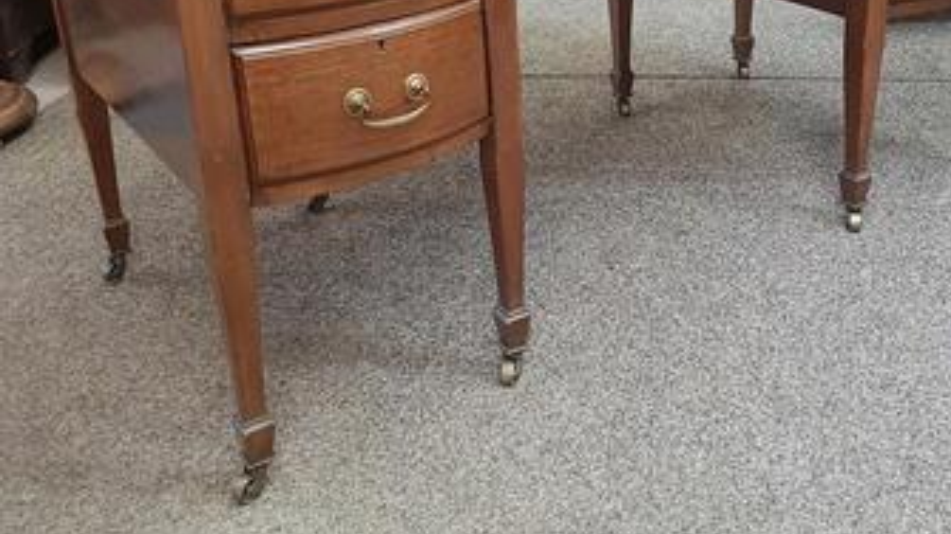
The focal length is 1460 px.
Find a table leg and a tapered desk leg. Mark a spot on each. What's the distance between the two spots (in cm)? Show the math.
Table leg: pixel (239, 328), depth ≈ 153.6 cm
Tapered desk leg: pixel (498, 46), depth ≈ 161.1 cm
Gap across the image ≈ 40.0 cm
Depth gap = 161.1 − 153.6 = 7.5 cm
Total distance = √(gap across the image² + depth gap²) = √(40.0² + 7.5²) = 40.7 cm
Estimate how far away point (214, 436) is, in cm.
167.0
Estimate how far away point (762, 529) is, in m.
1.504
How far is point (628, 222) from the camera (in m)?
2.097
